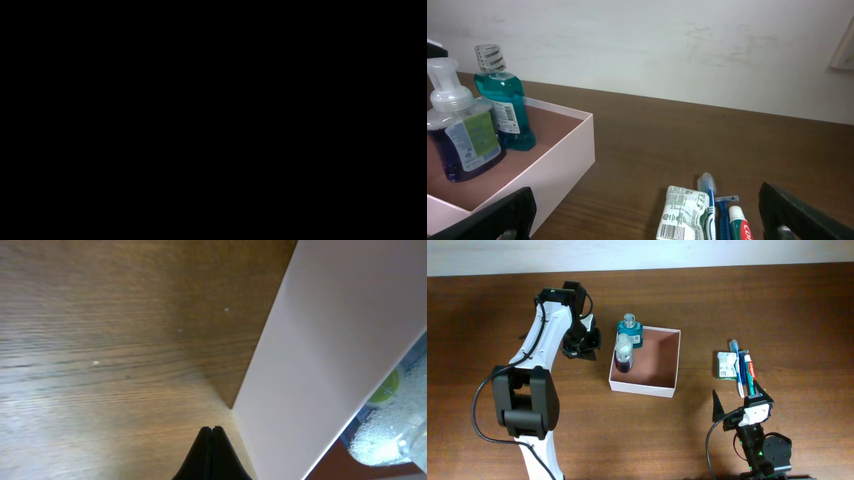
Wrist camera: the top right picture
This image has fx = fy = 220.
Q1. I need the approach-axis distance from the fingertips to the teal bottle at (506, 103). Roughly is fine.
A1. about 9 in

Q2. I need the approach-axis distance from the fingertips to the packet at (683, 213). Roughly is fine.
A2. about 4 in

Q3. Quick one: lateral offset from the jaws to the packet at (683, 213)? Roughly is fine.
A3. 2 in right

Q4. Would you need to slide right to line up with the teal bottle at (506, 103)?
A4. no

